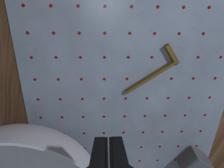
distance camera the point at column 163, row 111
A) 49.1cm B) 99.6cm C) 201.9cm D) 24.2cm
D) 24.2cm

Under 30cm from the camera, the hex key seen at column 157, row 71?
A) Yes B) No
A) Yes

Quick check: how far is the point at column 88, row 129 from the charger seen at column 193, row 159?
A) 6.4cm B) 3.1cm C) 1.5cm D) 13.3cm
D) 13.3cm

